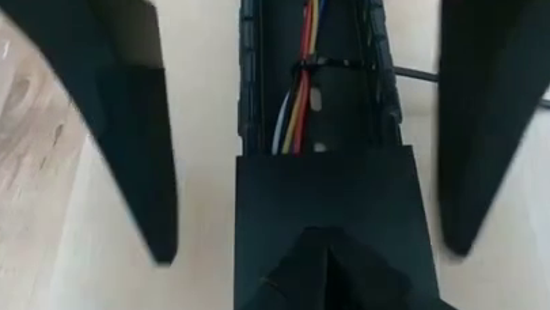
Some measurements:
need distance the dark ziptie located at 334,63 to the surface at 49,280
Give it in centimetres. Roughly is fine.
about 13 centimetres
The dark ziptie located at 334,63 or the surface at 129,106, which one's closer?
the surface at 129,106
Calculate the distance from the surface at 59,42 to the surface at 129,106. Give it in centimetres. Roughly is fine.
about 2 centimetres
